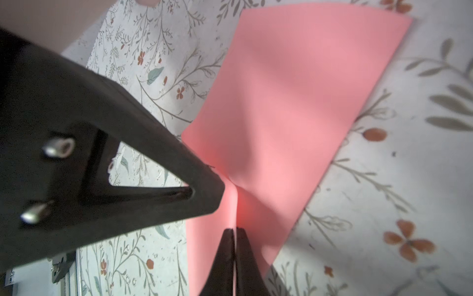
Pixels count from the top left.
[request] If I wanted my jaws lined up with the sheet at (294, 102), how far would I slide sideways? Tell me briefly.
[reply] About 1.3 inches right.
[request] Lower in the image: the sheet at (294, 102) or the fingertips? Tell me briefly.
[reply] The fingertips are lower in the image.
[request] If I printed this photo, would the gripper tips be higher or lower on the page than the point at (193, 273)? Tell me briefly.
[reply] In the photo, the gripper tips appear higher than the point at (193, 273).
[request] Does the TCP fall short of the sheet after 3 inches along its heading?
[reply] No.
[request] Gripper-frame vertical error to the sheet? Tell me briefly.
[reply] About 2.6 inches up.
